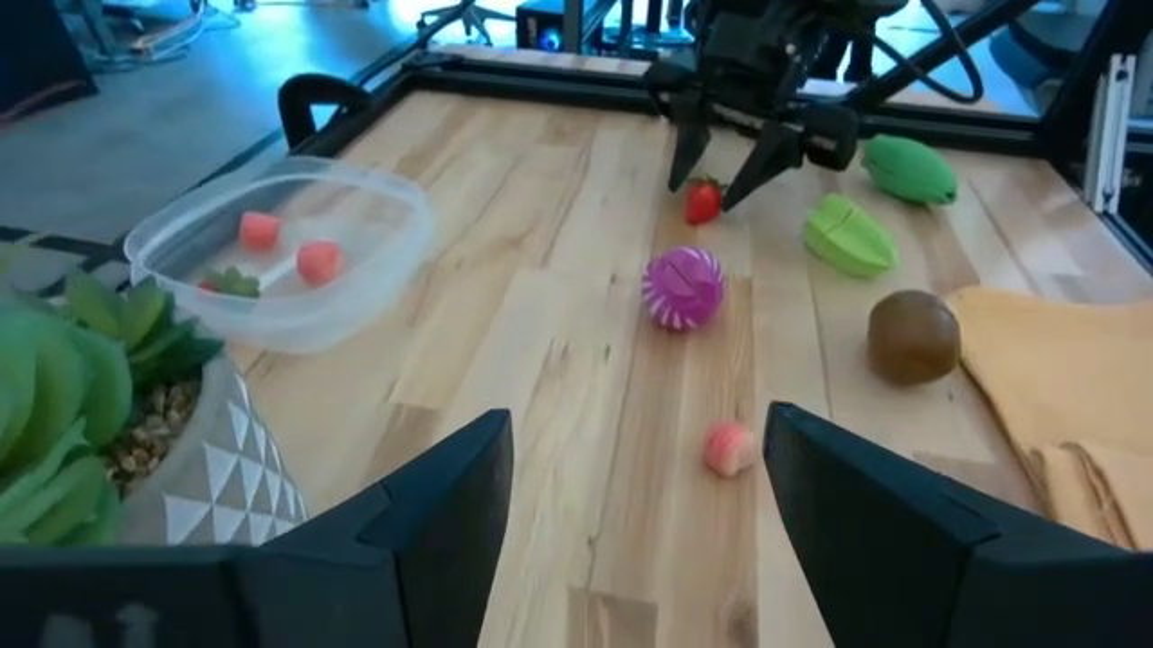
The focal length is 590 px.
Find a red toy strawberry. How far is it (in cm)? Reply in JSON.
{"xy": [707, 191], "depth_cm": 49.3}
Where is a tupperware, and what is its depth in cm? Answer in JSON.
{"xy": [343, 204], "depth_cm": 47.2}
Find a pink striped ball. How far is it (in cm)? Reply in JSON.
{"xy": [681, 281], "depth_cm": 37.3}
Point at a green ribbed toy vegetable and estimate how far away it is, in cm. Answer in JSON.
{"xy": [907, 168], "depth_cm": 52.9}
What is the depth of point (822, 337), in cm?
39.7
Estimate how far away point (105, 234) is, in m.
2.004
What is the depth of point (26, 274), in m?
1.811
